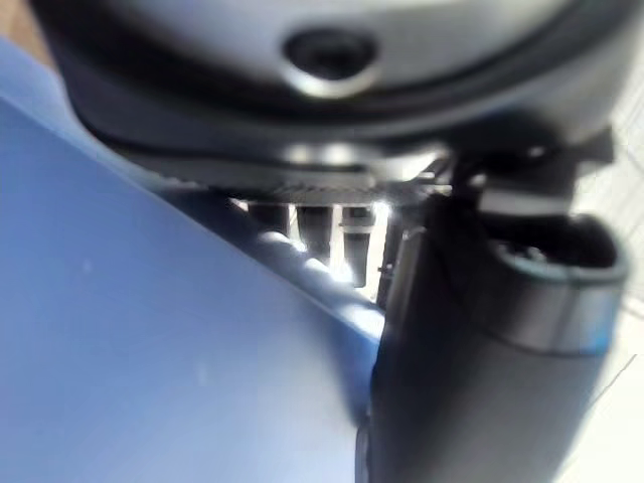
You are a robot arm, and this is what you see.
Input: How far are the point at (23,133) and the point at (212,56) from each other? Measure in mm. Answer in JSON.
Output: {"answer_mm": 51}
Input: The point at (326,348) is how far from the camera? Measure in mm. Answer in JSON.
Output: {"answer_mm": 90}
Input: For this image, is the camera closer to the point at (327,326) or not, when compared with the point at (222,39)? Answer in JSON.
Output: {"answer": false}
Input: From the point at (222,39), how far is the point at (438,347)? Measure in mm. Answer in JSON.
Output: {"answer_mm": 58}
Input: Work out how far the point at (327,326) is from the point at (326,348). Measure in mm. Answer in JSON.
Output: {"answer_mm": 7}
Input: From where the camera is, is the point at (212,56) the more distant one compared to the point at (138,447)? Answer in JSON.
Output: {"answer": false}
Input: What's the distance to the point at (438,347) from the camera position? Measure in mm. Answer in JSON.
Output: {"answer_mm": 53}
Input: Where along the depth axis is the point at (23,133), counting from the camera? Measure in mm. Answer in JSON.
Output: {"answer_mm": 61}
